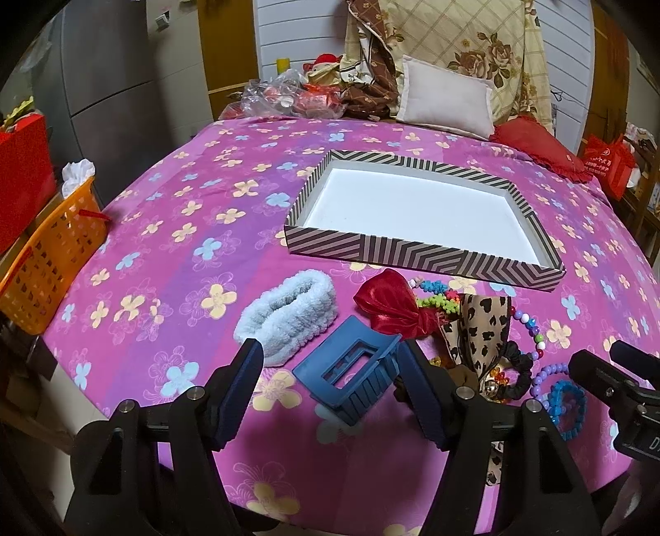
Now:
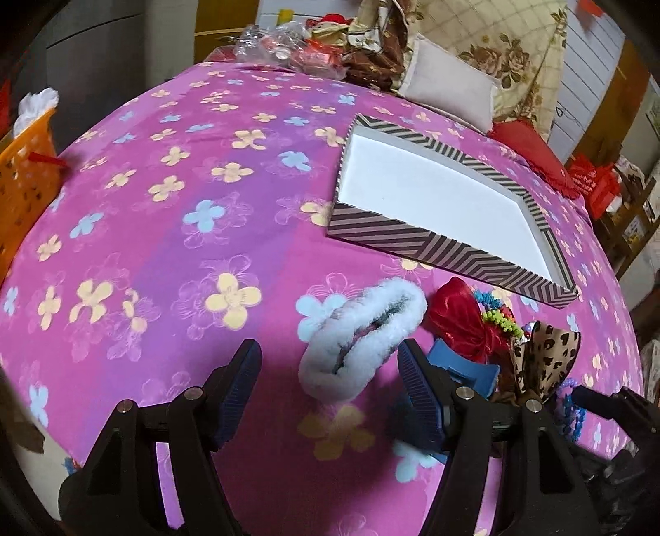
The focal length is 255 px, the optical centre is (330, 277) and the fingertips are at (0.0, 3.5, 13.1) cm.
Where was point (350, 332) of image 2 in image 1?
[267, 306]
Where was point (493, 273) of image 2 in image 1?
[441, 262]
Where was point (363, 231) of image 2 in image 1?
[310, 244]
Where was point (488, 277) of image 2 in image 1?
[440, 267]
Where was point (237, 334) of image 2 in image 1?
[217, 321]
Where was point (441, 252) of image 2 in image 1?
[379, 251]
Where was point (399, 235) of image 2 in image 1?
[338, 242]
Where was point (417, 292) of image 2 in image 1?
[322, 278]
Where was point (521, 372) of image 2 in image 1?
[455, 349]
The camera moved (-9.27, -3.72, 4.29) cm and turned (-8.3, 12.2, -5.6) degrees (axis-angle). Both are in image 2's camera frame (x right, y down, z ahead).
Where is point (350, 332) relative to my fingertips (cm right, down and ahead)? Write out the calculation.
Same point in image 1: (267, 306)
Lens distortion: small
Corrected for the turn = (267, 306) rotated by (8.3, -12.2, 5.6) degrees = (205, 260)
Parallax in x = 205 − 350 = -145 px
Pixels from centre = 205 − 330 = -125 px
Depth = (focal length × move right − pixels from centre × move ahead) / parallax = (255 × (-9.27) − (-125) × 4.29) / (-145) = (-2363.85 − (-536.25)) / (-145) = -1827.6 / (-145) = 12.6 cm
Right of the camera = (x − centre x) × depth / focal length = (350 − 330) × 12.6 / 255 = 1.0 cm
Down from the camera = (y − centre y) × depth / focal length = (332 − 277) × 12.6 / 255 = 2.7 cm
From the fingertips = (right, down, depth) − fingertips = (1.0, 2.7, 12.6) − (0.0, 3.5, 13.1) = (1.0, -0.8, -0.5) cm
Between the fingers? yes
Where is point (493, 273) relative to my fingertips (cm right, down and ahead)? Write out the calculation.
Same point in image 1: (441, 262)
Lens distortion: too large to triangulate
Depth ≈ 20.6 cm
Right of the camera ≈ 15.5 cm
Down from the camera ≈ -0.3 cm
From the fingertips = (right, down, depth) − fingertips = (15.5, -0.3, 20.6) − (0.0, 3.5, 13.1) = (15.5, -3.8, 7.5) cm
Between the fingers? no
